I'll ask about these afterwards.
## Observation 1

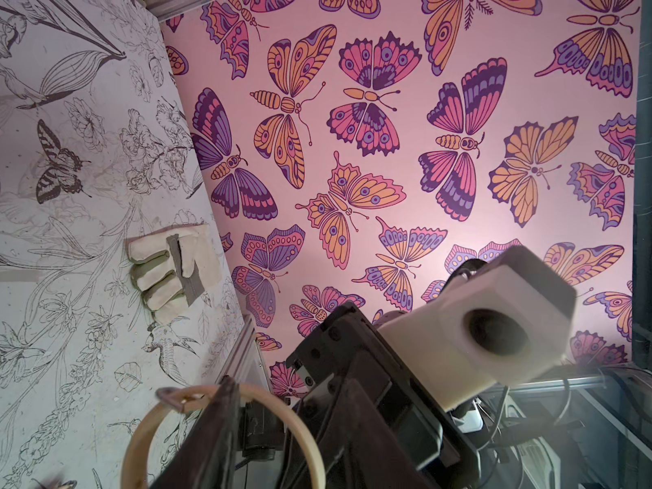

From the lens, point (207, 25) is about 58 cm away.
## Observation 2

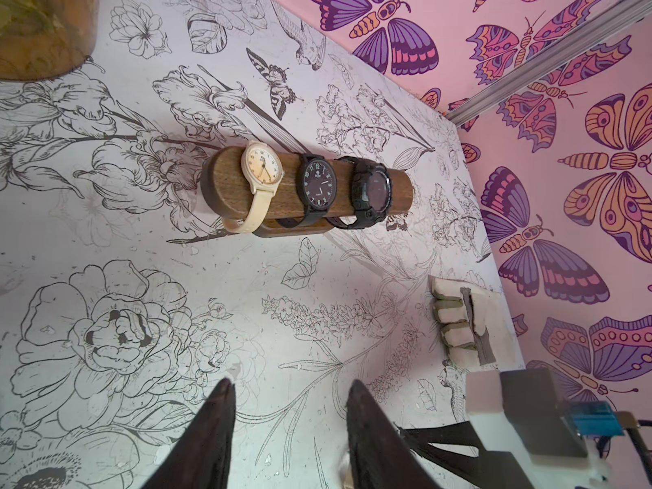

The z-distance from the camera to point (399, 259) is 44 cm.
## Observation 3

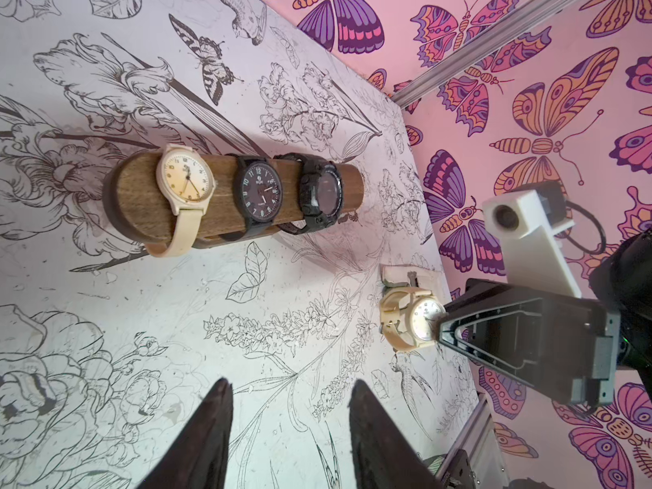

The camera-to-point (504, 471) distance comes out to 67 cm.
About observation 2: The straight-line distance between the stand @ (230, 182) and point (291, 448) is 23 cm.
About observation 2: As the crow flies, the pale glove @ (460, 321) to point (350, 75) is 44 cm.
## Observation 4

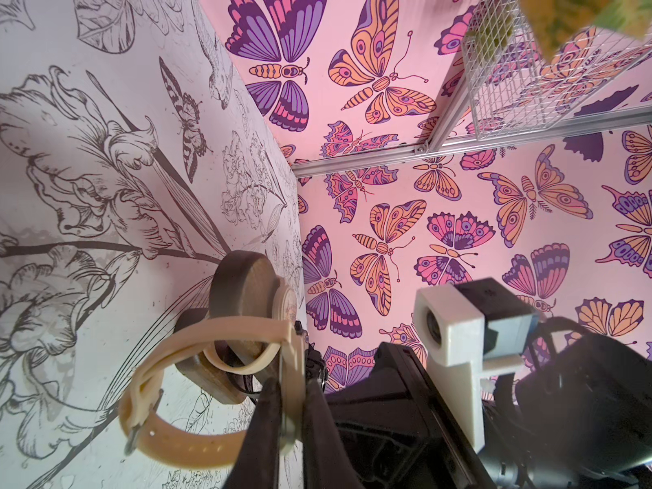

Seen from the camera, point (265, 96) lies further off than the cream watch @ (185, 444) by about 42 cm.
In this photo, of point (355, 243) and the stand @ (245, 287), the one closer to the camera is the stand @ (245, 287).
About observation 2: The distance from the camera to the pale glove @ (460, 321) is 49 cm.
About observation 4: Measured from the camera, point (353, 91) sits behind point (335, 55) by 10 cm.
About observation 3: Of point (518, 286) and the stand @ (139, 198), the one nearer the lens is the stand @ (139, 198).
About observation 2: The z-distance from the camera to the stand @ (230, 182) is 18 cm.
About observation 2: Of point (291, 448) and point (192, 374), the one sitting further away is point (291, 448).
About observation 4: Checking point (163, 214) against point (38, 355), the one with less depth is point (38, 355).
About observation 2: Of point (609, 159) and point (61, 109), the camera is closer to point (61, 109).
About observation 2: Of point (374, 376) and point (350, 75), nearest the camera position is point (374, 376).
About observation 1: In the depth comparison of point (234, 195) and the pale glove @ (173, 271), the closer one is the pale glove @ (173, 271).
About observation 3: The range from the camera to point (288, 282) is 31 cm.
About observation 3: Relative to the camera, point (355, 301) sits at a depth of 40 cm.
